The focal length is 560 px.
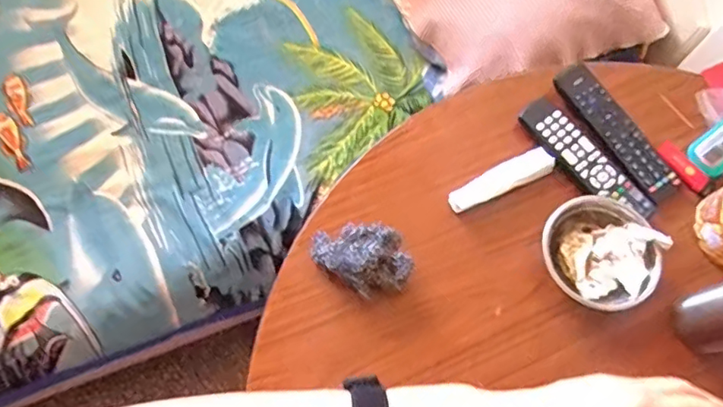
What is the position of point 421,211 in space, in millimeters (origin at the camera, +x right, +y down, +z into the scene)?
(70, 9, 653)

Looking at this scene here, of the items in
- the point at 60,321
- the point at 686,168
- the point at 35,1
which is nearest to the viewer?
the point at 686,168

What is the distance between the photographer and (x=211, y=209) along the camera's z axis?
94.0 centimetres

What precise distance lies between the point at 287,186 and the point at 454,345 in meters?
0.440

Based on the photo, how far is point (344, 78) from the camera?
101.0 cm

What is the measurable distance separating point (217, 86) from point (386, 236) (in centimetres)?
55.4

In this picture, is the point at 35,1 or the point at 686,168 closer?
the point at 686,168

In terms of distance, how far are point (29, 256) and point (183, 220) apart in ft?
0.814

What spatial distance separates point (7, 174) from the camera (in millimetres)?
926

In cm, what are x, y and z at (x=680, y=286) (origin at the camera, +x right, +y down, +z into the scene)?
(34.7, 9.1, 61.2)

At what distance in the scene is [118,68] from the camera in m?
0.993

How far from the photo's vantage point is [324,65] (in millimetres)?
1017

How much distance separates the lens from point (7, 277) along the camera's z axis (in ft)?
2.912

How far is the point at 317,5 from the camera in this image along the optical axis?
105.2cm

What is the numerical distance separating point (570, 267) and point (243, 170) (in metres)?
0.561

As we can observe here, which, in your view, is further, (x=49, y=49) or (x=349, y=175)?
(x=49, y=49)

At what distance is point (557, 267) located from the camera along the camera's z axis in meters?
0.625

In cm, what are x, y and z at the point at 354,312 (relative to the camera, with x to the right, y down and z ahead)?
(-0.8, 11.9, 61.3)

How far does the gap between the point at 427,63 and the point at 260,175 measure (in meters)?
0.350

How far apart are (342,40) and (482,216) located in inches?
20.69

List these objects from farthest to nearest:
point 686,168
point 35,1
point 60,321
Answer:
1. point 35,1
2. point 60,321
3. point 686,168

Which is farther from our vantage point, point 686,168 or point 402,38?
point 402,38

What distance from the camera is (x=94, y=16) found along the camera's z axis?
3.291 ft
